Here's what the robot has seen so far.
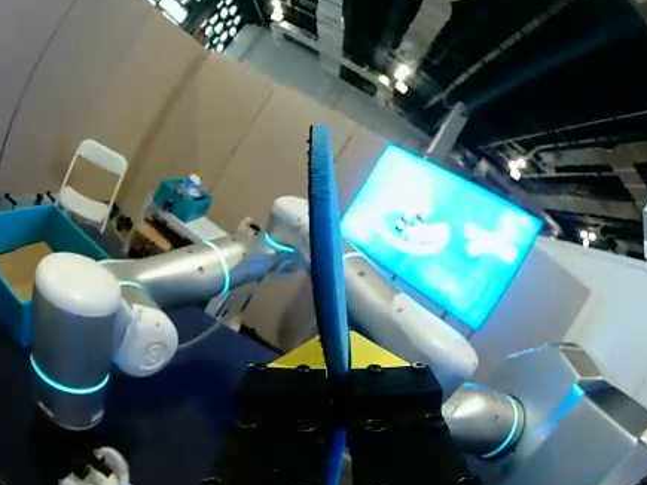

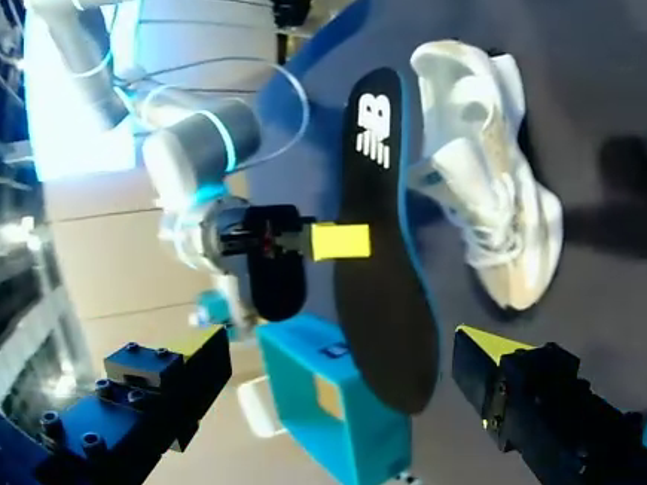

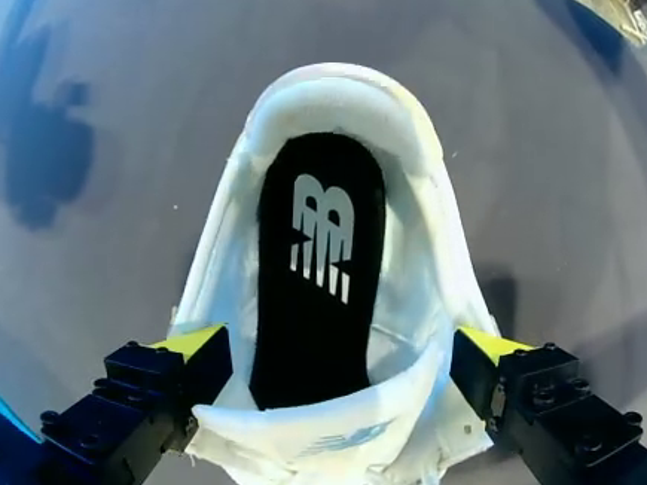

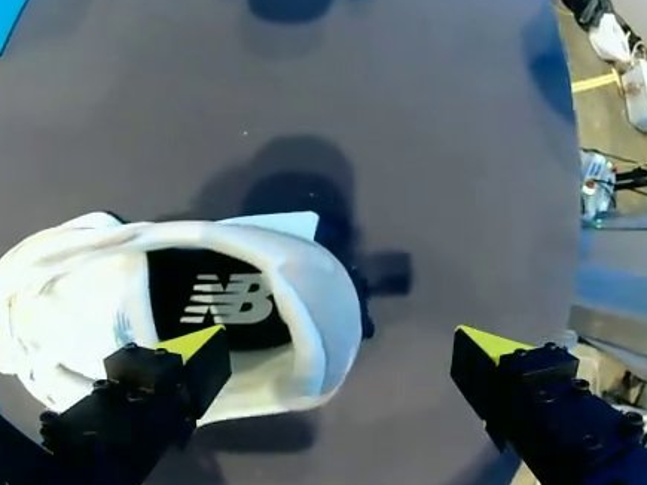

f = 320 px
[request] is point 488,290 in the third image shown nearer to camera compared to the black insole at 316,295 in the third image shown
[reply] Nope.
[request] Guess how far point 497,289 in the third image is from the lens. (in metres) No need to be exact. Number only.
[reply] 0.2
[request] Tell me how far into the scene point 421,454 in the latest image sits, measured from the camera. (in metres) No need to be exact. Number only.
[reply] 0.2
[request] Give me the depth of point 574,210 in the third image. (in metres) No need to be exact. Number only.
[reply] 0.2
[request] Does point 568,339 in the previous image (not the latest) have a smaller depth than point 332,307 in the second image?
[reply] Yep.
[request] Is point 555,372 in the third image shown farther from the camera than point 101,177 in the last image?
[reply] Nope.
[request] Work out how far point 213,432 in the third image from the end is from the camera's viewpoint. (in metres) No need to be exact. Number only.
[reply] 2.1
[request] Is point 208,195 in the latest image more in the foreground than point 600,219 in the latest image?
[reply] Yep.
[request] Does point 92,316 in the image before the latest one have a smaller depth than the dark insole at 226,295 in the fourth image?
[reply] Nope.
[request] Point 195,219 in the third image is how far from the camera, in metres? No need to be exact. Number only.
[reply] 0.2
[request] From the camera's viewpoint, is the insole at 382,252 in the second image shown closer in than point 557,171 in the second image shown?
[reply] Yep.
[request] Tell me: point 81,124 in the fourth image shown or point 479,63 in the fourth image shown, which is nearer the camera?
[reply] point 81,124 in the fourth image shown
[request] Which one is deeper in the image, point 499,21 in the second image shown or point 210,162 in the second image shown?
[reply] point 210,162 in the second image shown
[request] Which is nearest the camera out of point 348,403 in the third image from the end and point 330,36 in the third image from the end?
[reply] point 348,403 in the third image from the end
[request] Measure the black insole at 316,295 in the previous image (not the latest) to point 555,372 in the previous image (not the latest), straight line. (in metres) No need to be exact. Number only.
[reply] 0.1
